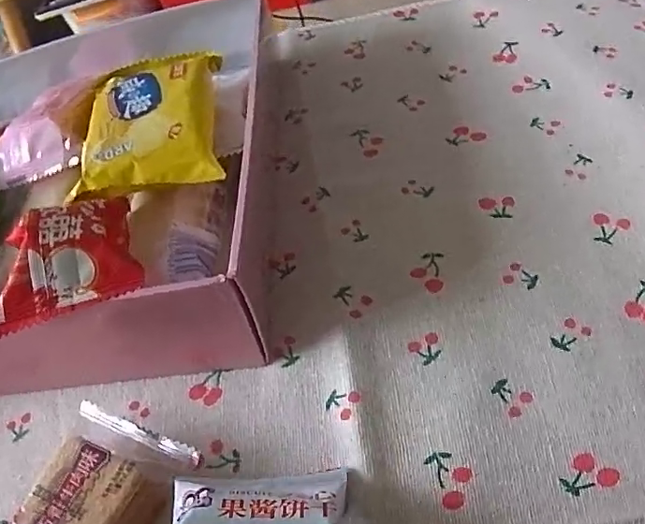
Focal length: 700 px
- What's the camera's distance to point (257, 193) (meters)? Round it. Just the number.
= 0.25
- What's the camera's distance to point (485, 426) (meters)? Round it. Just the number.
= 0.20
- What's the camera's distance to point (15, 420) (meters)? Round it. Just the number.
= 0.24
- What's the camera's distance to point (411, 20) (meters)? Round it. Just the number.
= 0.36
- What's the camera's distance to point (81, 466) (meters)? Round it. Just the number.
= 0.20
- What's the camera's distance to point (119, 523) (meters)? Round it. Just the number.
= 0.19
